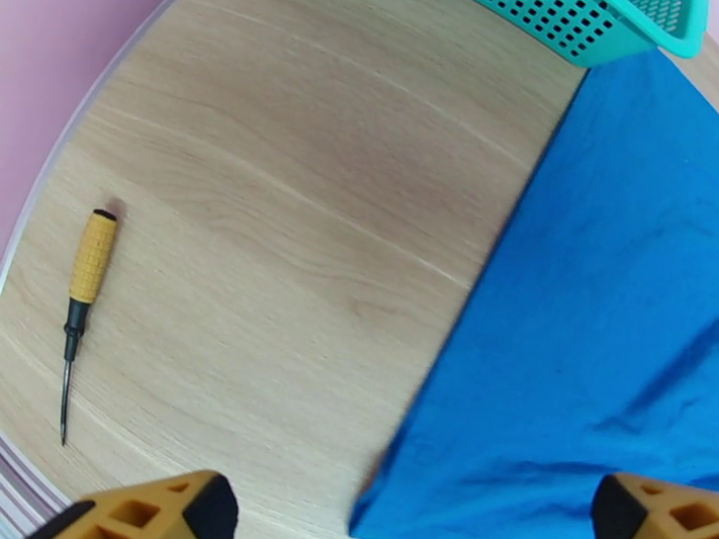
Query: hey which is nearer the gripper tips, the yellow-handled screwdriver or the teal basket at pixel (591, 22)?
[A] the teal basket [B] the yellow-handled screwdriver
Result: [B] the yellow-handled screwdriver
